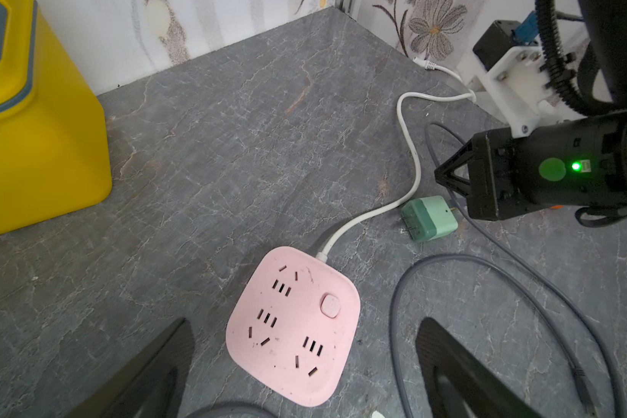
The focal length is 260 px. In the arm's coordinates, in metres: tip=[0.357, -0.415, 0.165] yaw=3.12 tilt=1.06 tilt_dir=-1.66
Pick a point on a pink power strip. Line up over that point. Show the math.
Pink power strip: pixel (292, 326)
Going straight down, the gripper lands at: (283, 350)
Error right in the picture ≈ 0.007 m
Error up in the picture ≈ 0.016 m
Picture right, in the arm's axes = (cos(yaw), sin(yaw)) = (cos(3.12), sin(3.12)) = (-1.000, 0.022)
Picture up, in the arm's axes = (-sin(yaw), cos(yaw)) = (-0.022, -1.000)
Move = error right × picture right + error up × picture up = 0.007 × (-1.000, 0.022) + 0.016 × (-0.022, -1.000) = (-0.007, -0.016) m
Goal = tip + move = (0.357, -0.415) + (-0.007, -0.016) = (0.350, -0.431) m
Length of the move = √((-0.007)² + (-0.016)²) = 0.017 m
Already lined up (within 0.02 m)? 0.017 < 0.02, so yes
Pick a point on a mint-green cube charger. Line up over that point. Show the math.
Mint-green cube charger: pixel (429, 218)
Going straight down, the gripper lands at: (283, 350)
Error right in the picture ≈ 0.149 m
Error up in the picture ≈ 0.111 m
Picture right, in the arm's axes = (cos(yaw), sin(yaw)) = (cos(3.12), sin(3.12)) = (-1.000, 0.022)
Picture up, in the arm's axes = (-sin(yaw), cos(yaw)) = (-0.022, -1.000)
Move = error right × picture right + error up × picture up = 0.149 × (-1.000, 0.022) + 0.111 × (-0.022, -1.000) = (-0.151, -0.108) m
Goal = tip + move = (0.357, -0.415) + (-0.151, -0.108) = (0.206, -0.523) m
Length of the move = √((-0.151)² + (-0.108)²) = 0.186 m
Already lined up (within 0.02 m)? 0.186 ≥ 0.02, so no
